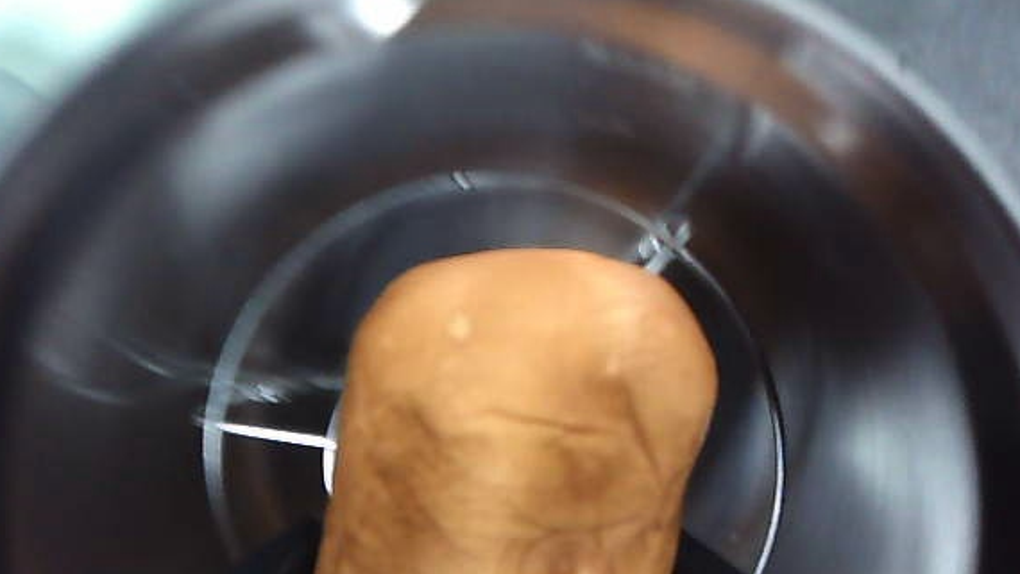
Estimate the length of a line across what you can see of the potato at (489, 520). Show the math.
Actual size ≈ 4.1 cm
Edges: (331, 497), (676, 548)
Apparent size = √((676 − 331)² + (548 − 497)²) = 349 px
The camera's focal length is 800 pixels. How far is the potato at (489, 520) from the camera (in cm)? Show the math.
Depth = focal length × actual size ÷ apparent size = 800 × 4.1 ÷ 349 = 9.4 cm
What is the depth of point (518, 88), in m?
0.161
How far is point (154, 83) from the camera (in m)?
0.145
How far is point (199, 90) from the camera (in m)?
0.148
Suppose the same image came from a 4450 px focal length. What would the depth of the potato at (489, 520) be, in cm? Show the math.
Depth = focal length × actual size ÷ apparent size = 4450 × 4.1 ÷ 349 = 52.3 cm
